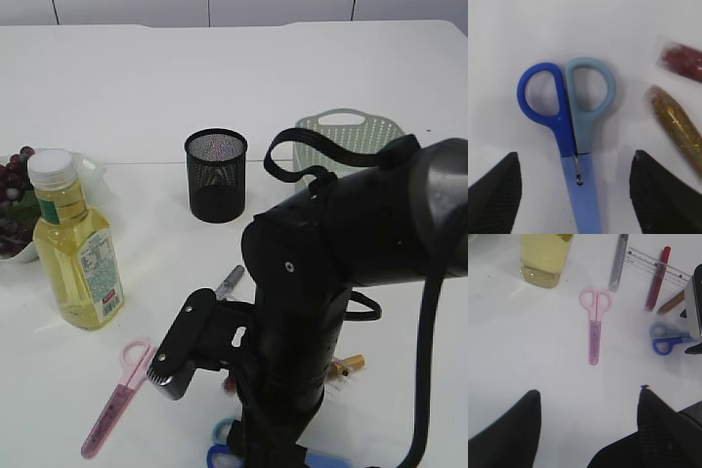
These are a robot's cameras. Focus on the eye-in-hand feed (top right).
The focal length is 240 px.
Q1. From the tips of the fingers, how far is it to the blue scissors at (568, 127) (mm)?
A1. Estimated at 21 mm.

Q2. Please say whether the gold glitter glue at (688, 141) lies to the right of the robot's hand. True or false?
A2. true

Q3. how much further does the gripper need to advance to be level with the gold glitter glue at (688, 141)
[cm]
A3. Looks like 0.8 cm.

